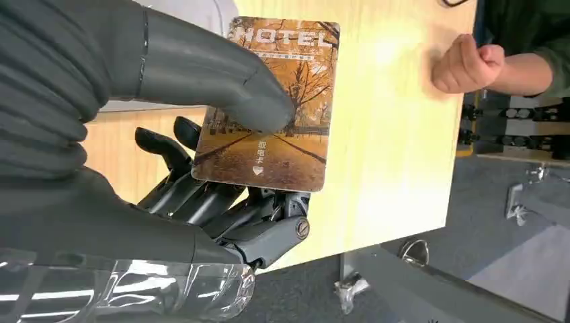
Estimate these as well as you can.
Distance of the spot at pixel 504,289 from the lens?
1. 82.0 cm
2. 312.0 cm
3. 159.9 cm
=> 2.
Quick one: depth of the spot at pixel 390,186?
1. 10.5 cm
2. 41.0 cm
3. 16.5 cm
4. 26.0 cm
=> 2.
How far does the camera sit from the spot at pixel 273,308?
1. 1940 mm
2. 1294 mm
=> 2.
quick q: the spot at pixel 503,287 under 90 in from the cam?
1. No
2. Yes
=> 1.
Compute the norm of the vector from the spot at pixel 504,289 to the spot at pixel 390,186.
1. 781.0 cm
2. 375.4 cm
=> 2.
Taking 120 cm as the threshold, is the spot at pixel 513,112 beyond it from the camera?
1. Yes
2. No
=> 1.
